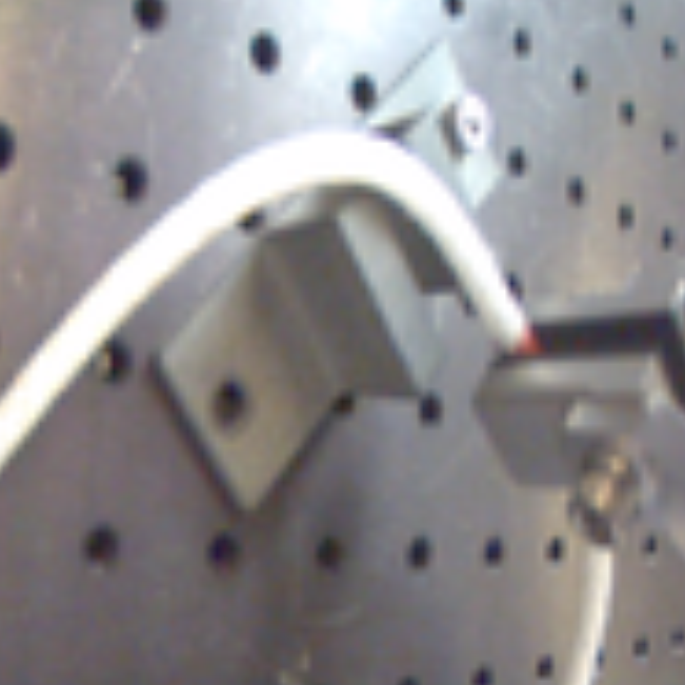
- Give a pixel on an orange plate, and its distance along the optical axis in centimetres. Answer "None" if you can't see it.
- None
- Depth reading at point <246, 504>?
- About 14.5 centimetres.
